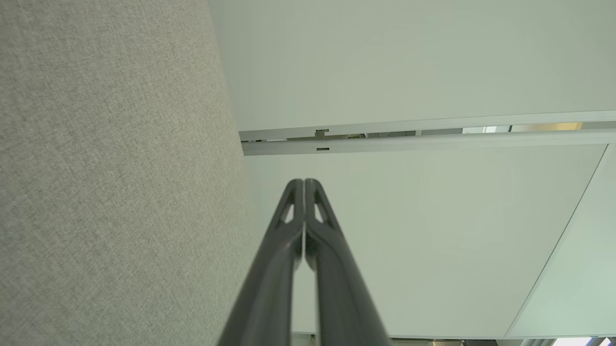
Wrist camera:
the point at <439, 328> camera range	108.2 cm.
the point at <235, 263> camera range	37.2 cm.
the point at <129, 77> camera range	19.6 cm.
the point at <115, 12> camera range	18.5 cm.
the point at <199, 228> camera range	28.4 cm.
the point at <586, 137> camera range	66.9 cm.
